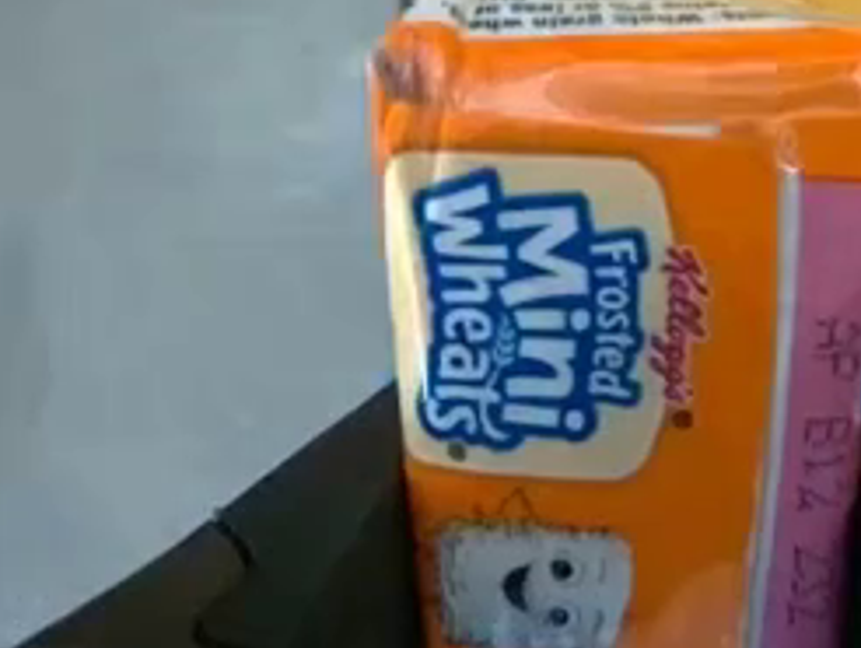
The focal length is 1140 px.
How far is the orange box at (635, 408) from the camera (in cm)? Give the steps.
Actual size ≈ 3.2 cm
Opposite edges: (404, 408), (859, 408)
Apparent size = 859 - 404 = 455 px
Distance = focal length × actual size / apparent size = 1140 × 3.2 / 455 = 8.0 cm
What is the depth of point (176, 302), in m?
1.34
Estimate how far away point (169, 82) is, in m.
1.33
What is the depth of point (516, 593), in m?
0.08
